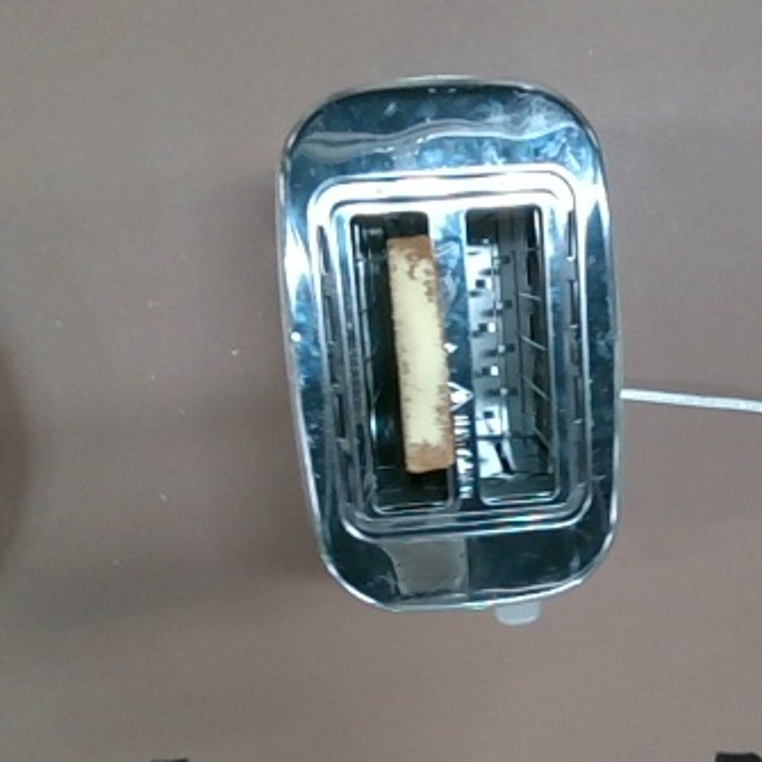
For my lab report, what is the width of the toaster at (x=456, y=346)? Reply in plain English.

roughly 0.153 metres

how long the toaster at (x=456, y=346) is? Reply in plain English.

Looks like 0.243 metres.

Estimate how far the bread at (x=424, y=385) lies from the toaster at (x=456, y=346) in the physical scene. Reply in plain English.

That's roughly 0.023 metres.

